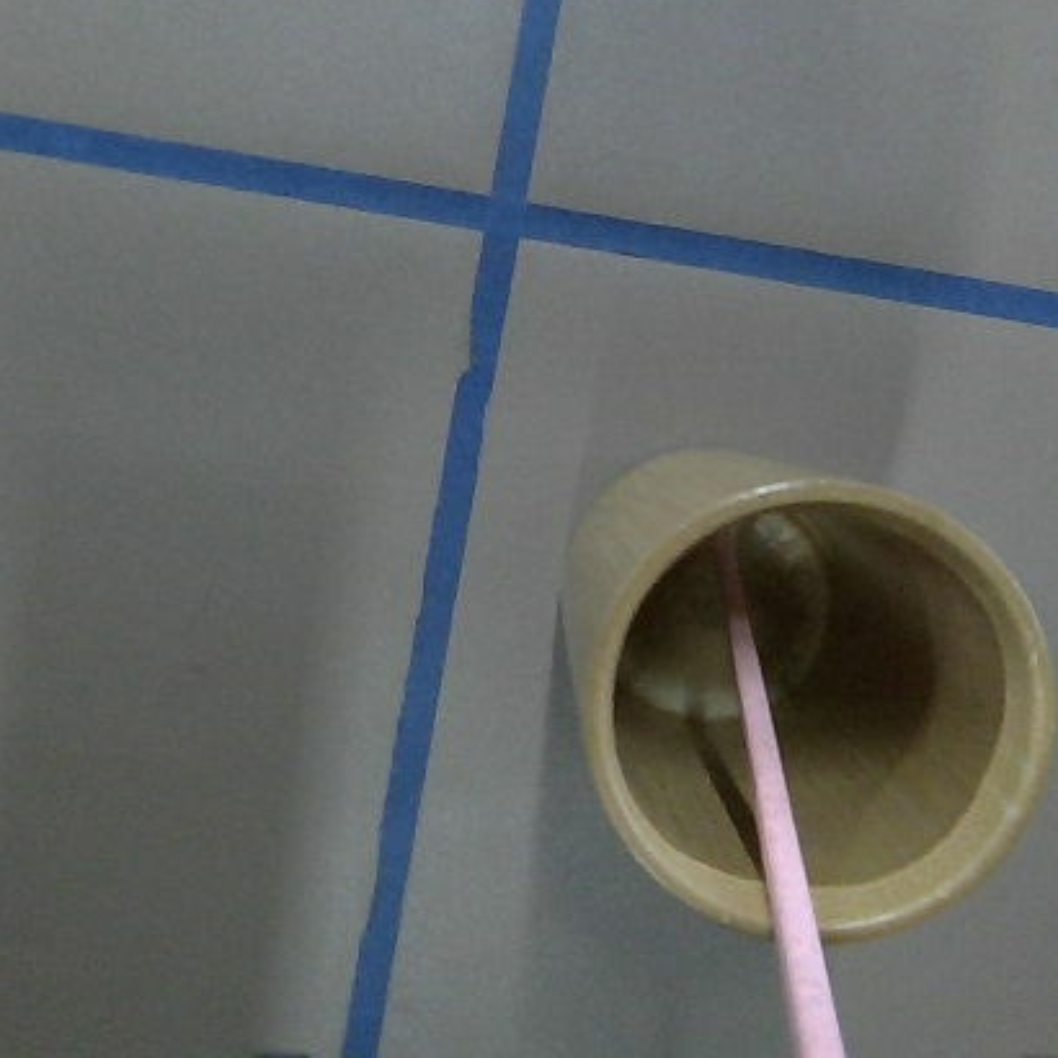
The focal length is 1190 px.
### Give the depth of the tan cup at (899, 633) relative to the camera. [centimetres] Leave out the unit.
27.7

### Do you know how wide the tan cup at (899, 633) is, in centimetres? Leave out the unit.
8.4

